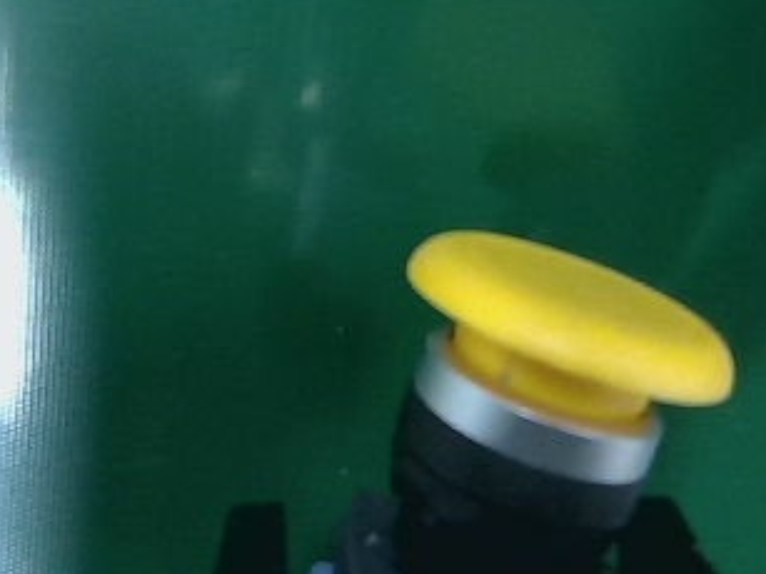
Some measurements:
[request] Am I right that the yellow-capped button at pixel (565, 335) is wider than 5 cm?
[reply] no
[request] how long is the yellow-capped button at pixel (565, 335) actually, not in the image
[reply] 4.1 cm
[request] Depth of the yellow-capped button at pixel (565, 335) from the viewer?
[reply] 13.4 cm
